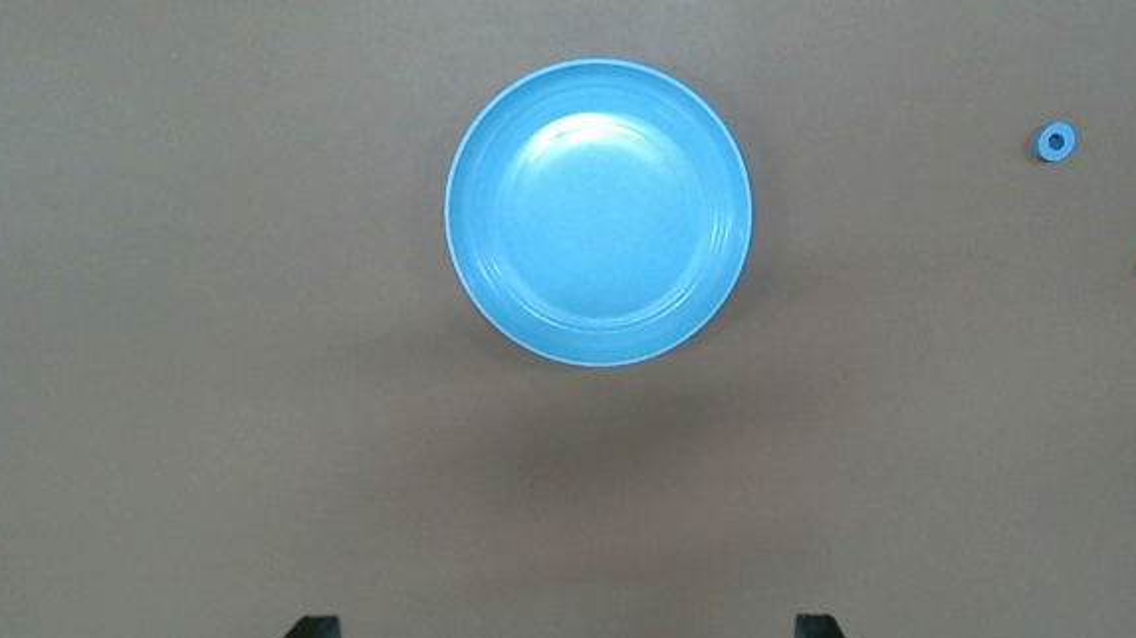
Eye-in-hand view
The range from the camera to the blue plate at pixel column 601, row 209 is 0.509 m.
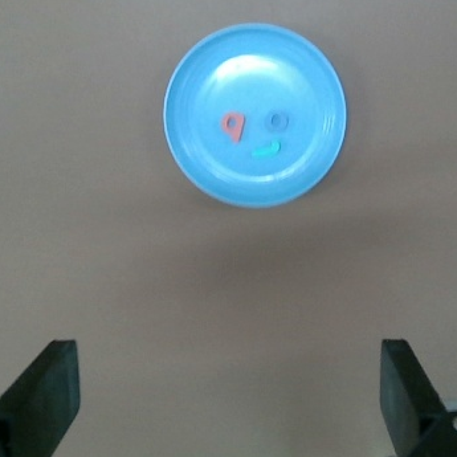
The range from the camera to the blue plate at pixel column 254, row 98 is 0.568 m.
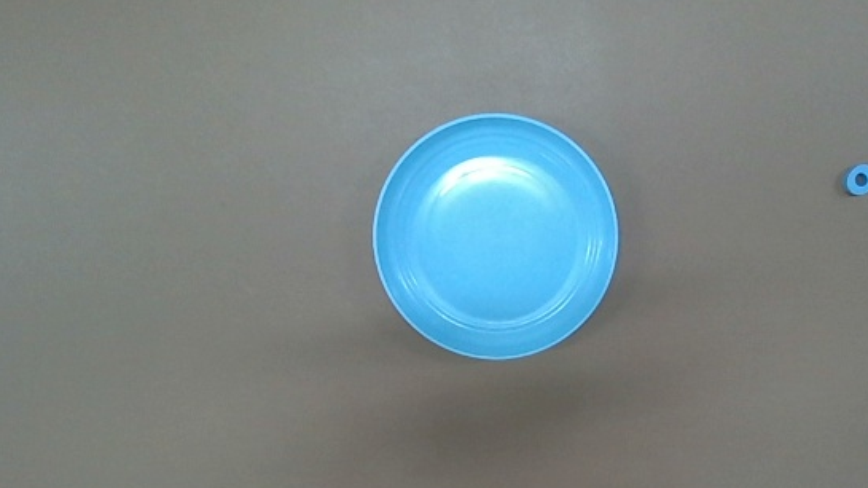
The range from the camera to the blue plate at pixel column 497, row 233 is 0.513 m.
